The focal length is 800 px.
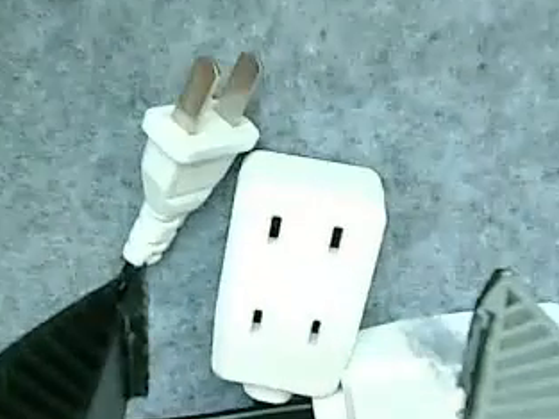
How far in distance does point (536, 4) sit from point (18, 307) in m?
0.128

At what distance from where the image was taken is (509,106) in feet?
0.549

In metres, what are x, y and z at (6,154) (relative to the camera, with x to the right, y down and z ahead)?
(-0.059, -0.012, 0.170)

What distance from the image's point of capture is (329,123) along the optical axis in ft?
0.552

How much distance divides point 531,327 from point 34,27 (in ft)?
0.358

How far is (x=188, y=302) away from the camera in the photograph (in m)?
0.183

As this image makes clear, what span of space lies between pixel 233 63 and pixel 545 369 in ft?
0.284

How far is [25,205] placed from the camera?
0.572ft

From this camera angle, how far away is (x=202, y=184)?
16.3 cm

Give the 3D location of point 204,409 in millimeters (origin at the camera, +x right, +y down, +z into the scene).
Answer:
(-18, 48, 194)

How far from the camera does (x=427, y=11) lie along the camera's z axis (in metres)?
0.160

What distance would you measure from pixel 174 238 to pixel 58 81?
42 mm

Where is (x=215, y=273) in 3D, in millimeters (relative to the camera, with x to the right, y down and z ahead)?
(-14, 14, 181)

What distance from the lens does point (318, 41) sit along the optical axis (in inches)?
6.38

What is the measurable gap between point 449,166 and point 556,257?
31 mm

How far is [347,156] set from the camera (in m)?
0.171

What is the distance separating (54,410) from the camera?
0.319ft
